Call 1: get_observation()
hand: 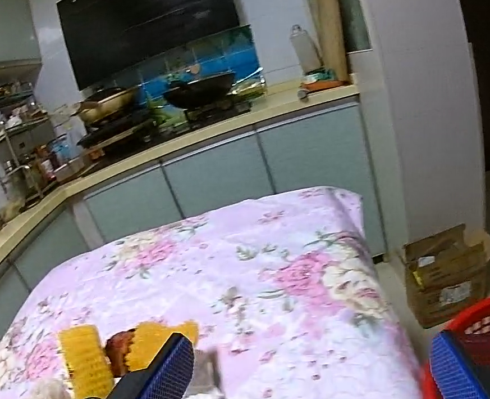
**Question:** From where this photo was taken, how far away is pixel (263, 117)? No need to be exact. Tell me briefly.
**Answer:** Pixel (263, 117) sits about 1193 millimeters away.

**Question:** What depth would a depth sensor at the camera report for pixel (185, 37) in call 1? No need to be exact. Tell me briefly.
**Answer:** Close to 1498 millimeters.

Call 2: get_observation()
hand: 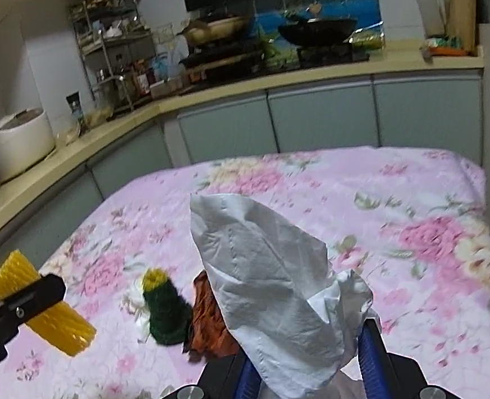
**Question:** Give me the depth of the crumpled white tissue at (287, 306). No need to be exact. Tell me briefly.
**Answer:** 81 millimeters from the camera.

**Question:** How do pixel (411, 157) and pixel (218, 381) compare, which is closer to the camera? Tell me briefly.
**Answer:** Pixel (218, 381) is nearer.

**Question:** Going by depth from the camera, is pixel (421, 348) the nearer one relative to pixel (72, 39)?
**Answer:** Yes.

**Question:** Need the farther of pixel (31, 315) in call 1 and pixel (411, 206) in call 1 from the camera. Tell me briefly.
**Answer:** Pixel (411, 206) in call 1.

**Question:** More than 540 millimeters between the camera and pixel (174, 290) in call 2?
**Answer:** No.

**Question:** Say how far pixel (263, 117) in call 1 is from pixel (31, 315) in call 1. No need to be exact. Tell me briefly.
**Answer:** Close to 941 millimeters.

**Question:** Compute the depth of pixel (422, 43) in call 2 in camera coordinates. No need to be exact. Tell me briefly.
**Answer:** I'd say 1338 millimeters.

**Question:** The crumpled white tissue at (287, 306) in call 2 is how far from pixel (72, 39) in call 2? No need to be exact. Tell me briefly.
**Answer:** roughly 1680 millimeters

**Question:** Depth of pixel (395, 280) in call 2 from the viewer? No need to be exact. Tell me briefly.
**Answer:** 273 millimeters from the camera.

